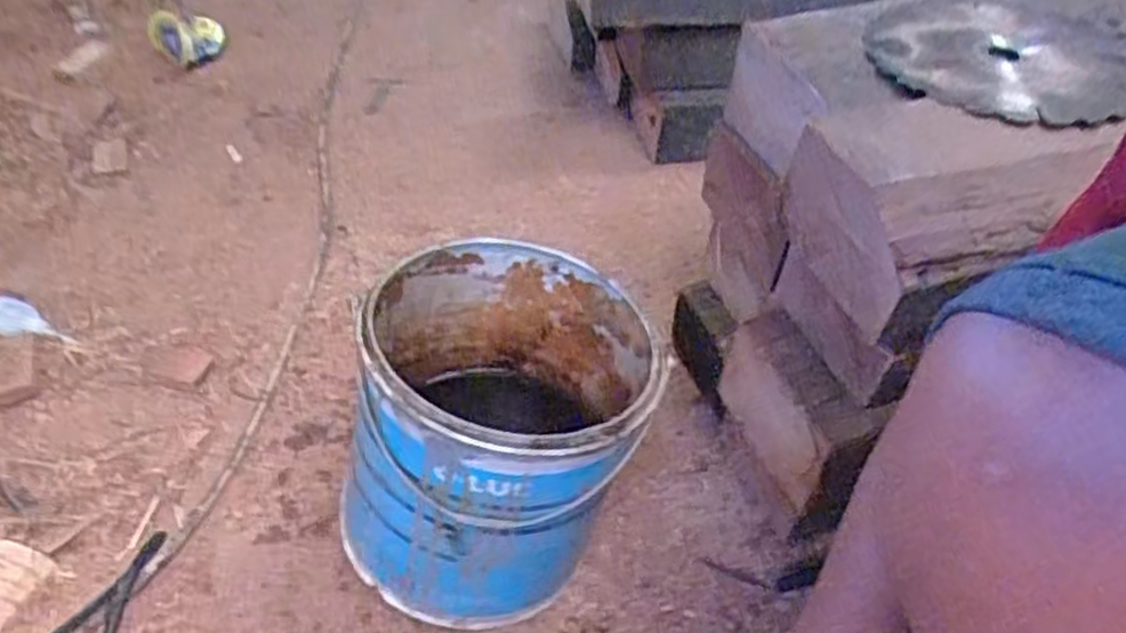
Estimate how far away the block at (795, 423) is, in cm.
58.7
